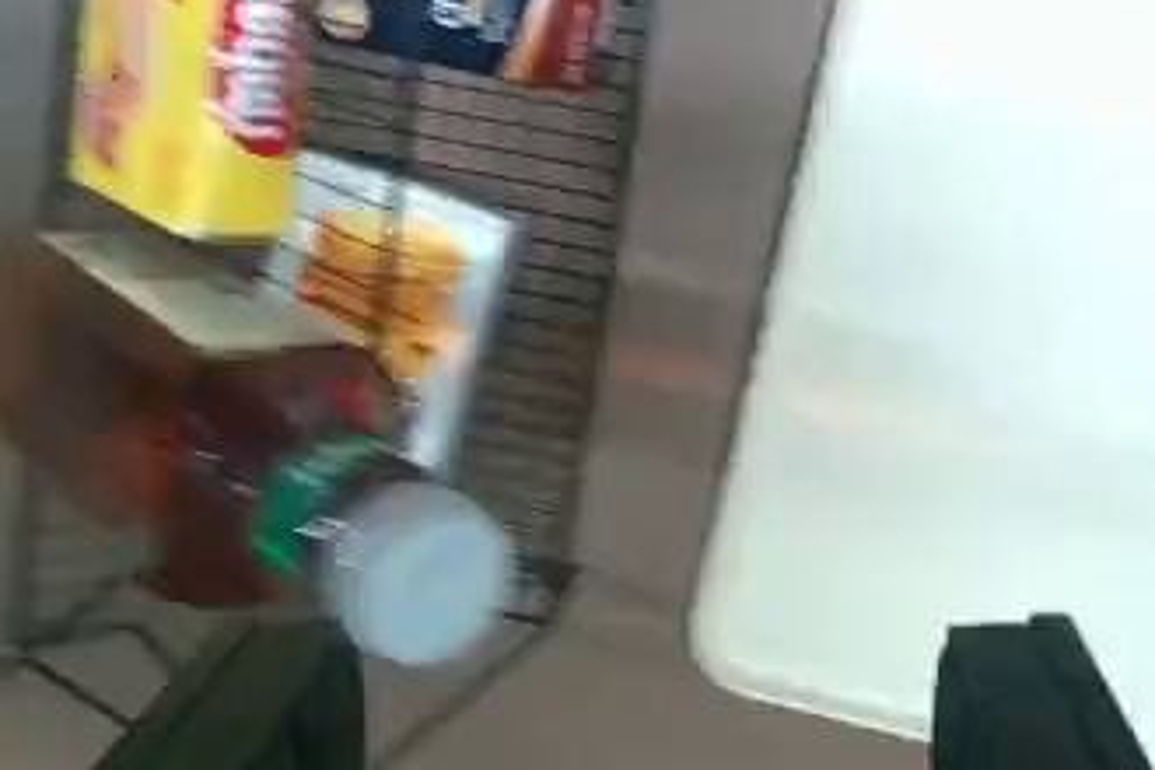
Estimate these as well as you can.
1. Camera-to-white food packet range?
59.3 cm.
